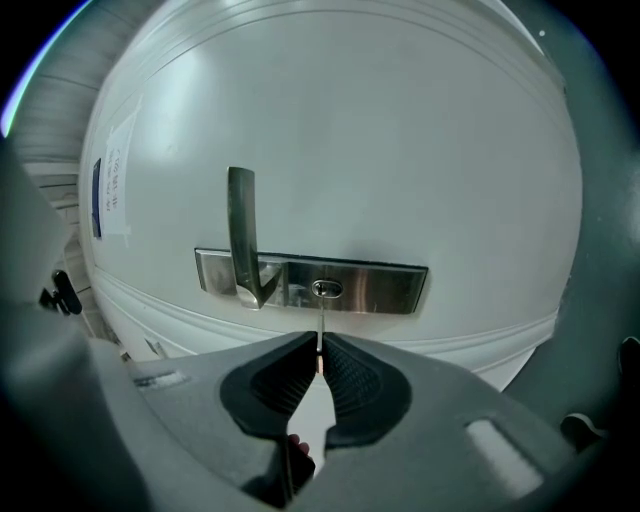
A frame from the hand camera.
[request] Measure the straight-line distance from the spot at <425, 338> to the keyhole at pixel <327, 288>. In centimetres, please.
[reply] The distance is about 19.2 centimetres.
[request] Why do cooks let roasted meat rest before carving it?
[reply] Resting helps the meat hold on to its juices when it is cut.
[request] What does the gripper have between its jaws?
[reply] It is holding a key, with the thin end pointing toward the door's lock.
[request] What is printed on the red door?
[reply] The door is white, not red.
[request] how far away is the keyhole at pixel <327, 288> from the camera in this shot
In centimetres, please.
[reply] It's 17.6 centimetres away.
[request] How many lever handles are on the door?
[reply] Just one.
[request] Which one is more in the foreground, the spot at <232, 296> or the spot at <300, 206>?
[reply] The spot at <300, 206> is closer.
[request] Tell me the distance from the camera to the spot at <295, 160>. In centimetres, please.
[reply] Close to 14.8 centimetres.
